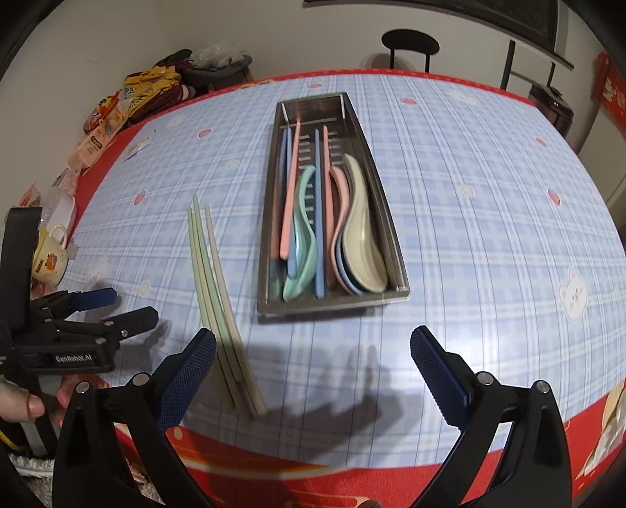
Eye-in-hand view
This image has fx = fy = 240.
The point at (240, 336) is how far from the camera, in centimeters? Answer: ~18.3 centimeters
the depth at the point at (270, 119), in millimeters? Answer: ~330 millimeters
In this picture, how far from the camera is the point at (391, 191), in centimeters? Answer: ~22.6 centimeters
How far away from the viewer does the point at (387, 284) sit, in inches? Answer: ~6.4 inches
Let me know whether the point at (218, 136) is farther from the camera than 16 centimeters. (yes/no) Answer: Yes
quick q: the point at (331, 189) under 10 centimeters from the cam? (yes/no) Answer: No
